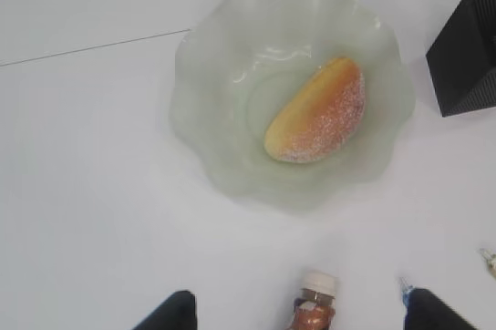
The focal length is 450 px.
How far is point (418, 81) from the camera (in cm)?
46.8
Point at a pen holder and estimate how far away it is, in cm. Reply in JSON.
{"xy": [495, 47], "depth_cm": 45.8}
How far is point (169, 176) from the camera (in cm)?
44.7
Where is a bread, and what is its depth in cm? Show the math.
Position in the image: (321, 118)
Endpoints: (281, 161), (361, 73)
Size in pixels = √((361 − 281)² + (161 − 73)²) = 119 px
Actual size ≈ 11.0 cm
Depth = focal length × actual size ÷ size in pixels = 450 × 11.0 ÷ 119 = 41.6 cm
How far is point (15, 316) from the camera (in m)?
0.42
